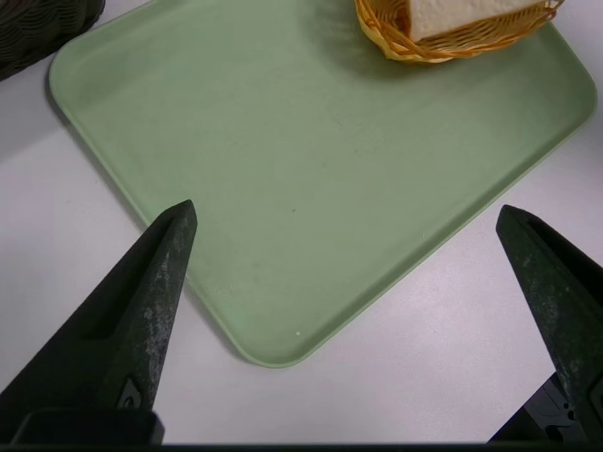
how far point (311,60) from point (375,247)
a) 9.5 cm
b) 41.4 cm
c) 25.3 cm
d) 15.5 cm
d)
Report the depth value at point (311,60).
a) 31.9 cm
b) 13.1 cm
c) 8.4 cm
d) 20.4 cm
a)
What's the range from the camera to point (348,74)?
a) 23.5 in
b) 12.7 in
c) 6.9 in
b)
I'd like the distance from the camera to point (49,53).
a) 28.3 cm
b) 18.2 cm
a)
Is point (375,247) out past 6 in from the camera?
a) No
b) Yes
b)
